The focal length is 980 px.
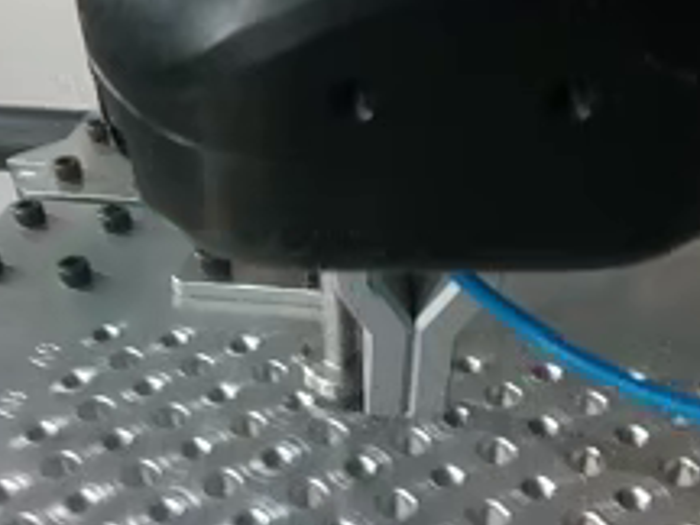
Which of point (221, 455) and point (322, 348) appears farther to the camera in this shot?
point (322, 348)

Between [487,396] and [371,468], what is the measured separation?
0.124ft

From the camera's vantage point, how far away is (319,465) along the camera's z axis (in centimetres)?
22.8

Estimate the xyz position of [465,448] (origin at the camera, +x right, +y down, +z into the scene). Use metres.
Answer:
(0.027, 0.044, 0.229)

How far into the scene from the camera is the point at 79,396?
0.835 feet

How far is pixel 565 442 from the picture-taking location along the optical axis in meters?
0.230

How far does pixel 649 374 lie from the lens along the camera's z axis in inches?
9.77

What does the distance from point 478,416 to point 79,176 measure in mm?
184

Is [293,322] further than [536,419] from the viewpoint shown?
Yes

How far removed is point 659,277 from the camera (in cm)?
28.3

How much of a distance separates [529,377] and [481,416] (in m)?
0.019

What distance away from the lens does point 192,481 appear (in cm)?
22.7

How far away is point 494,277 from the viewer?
0.924 ft

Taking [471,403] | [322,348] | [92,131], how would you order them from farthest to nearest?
1. [92,131]
2. [322,348]
3. [471,403]

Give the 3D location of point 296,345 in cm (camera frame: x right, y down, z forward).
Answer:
(-1.5, 2.2, 26.7)

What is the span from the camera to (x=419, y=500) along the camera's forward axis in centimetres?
21.7

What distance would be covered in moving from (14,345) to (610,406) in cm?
16.2

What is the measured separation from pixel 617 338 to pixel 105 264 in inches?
6.11

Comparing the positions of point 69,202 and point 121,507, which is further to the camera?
point 69,202

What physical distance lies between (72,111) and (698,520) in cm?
34.3

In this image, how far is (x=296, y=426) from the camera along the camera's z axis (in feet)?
0.786

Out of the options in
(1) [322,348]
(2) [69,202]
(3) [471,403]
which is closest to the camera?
(3) [471,403]

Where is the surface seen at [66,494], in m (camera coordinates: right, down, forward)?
(-0.066, 0.054, 0.226)
